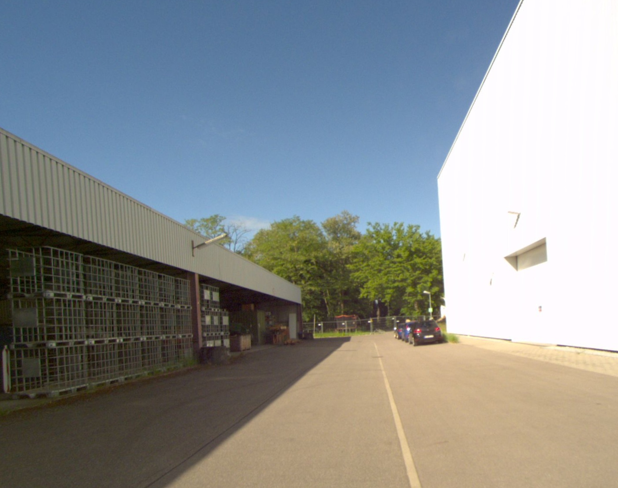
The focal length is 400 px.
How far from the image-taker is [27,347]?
10.4 metres

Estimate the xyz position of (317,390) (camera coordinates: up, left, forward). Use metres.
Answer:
(-3.64, -0.23, 9.61)

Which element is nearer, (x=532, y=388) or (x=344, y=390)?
(x=532, y=388)

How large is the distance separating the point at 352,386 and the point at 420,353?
940 centimetres

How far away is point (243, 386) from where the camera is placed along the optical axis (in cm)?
1085

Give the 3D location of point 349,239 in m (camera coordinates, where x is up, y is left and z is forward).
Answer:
(0.63, -6.72, 62.35)

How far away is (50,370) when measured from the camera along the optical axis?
1181cm

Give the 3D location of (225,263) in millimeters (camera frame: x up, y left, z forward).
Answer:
(-1088, 4017, 21376)

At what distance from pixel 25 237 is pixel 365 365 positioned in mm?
12905

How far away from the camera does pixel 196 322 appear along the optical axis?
17.5m

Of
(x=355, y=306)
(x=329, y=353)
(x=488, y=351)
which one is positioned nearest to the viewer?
(x=488, y=351)

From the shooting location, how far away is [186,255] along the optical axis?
672 inches

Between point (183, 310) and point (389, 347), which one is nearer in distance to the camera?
point (183, 310)

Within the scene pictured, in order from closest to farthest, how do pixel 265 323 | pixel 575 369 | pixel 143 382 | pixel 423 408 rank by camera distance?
pixel 423 408 → pixel 575 369 → pixel 143 382 → pixel 265 323

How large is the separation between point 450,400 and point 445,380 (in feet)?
8.84

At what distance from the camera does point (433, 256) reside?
57.1 meters

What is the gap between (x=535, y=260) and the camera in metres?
17.3

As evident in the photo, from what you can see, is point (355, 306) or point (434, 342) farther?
point (355, 306)

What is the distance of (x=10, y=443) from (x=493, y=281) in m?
21.2

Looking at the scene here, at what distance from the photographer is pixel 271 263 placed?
57.2 metres

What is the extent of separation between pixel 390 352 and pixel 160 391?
13090mm

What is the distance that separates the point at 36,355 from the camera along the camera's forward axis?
31.5ft

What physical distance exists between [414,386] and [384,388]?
0.77m
